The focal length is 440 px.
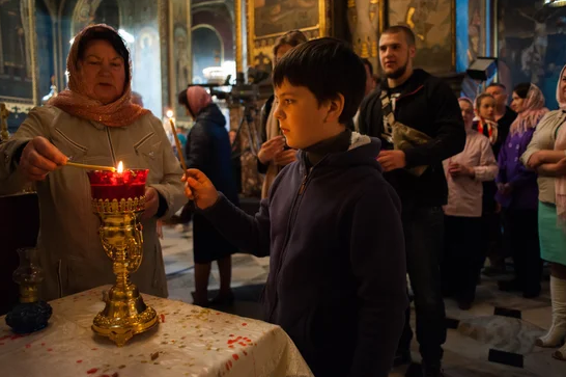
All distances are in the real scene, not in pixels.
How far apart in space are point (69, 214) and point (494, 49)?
48.4 feet

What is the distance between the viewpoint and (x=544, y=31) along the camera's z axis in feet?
44.2

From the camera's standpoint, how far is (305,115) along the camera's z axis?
1.19 m

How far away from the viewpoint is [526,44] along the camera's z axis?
13659mm

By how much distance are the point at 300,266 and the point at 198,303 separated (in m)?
2.75

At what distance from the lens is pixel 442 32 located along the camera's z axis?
6.27 metres

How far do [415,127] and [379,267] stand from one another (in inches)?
57.7

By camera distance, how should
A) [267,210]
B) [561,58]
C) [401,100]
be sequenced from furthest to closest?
[561,58]
[401,100]
[267,210]

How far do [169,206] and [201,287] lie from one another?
2.18m

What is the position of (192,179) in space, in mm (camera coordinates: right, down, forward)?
(-267, -28, 1283)

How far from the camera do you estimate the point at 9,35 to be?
9.49 ft

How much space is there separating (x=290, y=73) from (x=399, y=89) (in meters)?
1.40

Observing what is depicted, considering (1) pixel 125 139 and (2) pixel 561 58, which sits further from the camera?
(2) pixel 561 58

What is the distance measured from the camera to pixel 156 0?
12.7m

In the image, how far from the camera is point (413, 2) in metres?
6.54

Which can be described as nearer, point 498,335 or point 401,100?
point 401,100

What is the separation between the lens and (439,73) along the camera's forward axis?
6.20 metres

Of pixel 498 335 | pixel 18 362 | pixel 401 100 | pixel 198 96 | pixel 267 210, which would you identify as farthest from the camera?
pixel 198 96

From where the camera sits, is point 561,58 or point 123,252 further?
point 561,58

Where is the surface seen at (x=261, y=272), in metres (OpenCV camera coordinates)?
(-0.23, 0.92, 4.79)

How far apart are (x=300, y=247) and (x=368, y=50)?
6.54 meters

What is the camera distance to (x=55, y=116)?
1600 millimetres

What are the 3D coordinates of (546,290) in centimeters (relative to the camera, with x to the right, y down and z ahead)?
(244, 94, 409)
